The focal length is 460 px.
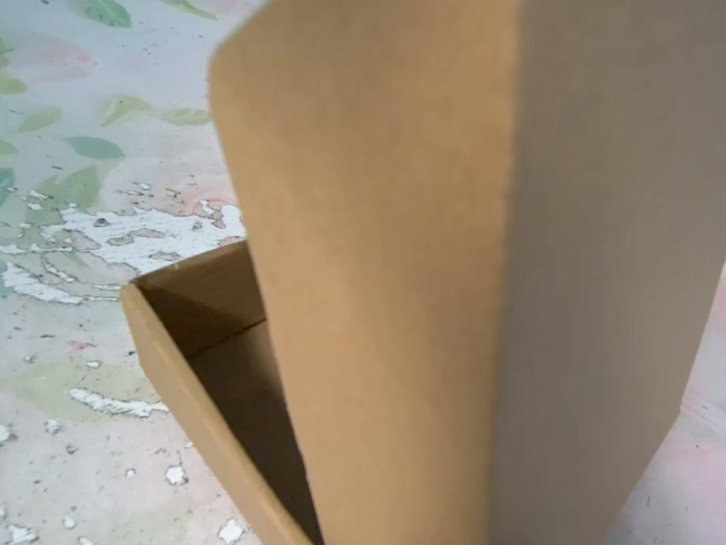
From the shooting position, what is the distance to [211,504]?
18.6 centimetres

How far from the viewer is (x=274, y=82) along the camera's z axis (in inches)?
2.83

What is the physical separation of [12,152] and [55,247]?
0.07 m

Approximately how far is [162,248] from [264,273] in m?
0.17

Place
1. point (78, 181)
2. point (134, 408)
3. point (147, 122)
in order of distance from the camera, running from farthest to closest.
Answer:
1. point (147, 122)
2. point (78, 181)
3. point (134, 408)

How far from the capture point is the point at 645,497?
0.647 ft

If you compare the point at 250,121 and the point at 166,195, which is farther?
the point at 166,195

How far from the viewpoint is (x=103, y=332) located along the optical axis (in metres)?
0.23

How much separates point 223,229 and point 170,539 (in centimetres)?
14.4

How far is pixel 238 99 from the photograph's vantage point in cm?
8.2

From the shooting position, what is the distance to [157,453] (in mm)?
196

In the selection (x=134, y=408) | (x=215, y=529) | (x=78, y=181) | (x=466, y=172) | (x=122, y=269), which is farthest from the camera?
(x=78, y=181)

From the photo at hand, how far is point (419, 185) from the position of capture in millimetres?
56

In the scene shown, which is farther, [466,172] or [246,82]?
[246,82]

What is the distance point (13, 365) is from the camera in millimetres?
214

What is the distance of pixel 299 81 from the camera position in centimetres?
6.8

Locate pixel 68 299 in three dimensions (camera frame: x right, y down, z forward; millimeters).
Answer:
(-125, 13, 235)

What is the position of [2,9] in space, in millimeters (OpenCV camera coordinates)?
(-214, -148, 358)

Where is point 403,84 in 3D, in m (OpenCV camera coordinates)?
(0.005, -0.019, 0.054)

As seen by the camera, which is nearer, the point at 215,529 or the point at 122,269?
the point at 215,529

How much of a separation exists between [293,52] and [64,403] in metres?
0.19

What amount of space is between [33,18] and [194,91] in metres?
0.11

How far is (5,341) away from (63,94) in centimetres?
15.6
